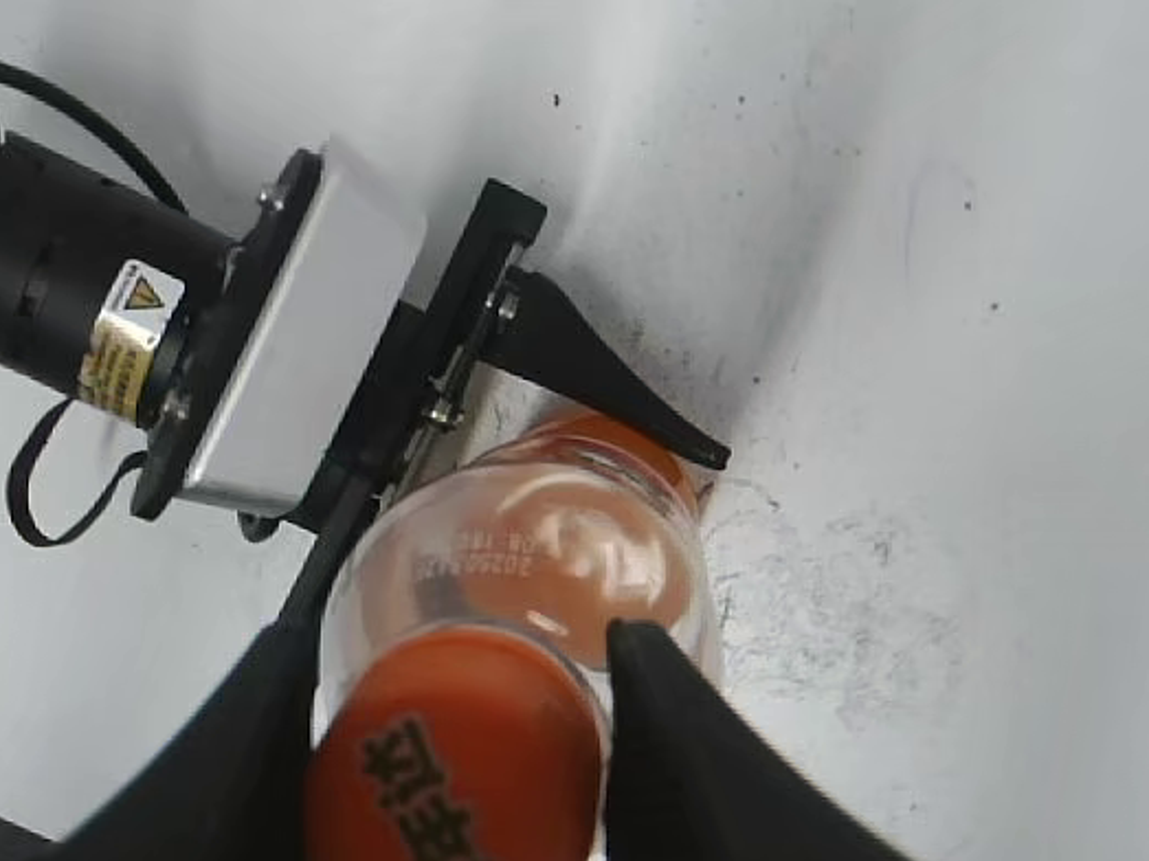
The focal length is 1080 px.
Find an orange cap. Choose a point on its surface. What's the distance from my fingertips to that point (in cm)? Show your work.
Where the fingertips would meet: at (464, 712), depth ~ 12.1 cm
Orange cap: at (453, 785), depth ~ 10.2 cm
Forward = object depth - fingertip depth = 10.2 - 12.1 = -1.9 cm
Right of the fingertips ~ -0.1 cm
Down from the fingertips ~ 0.3 cm
Straight-line distance = sqrt(forward**2 + right**2 + down**2) = sqrt((-1.9)**2 + (-0.1)**2 + 0.3**2) = 1.9 cm
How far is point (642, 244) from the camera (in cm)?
32.1
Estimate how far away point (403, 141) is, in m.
0.33
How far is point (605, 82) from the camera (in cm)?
31.6
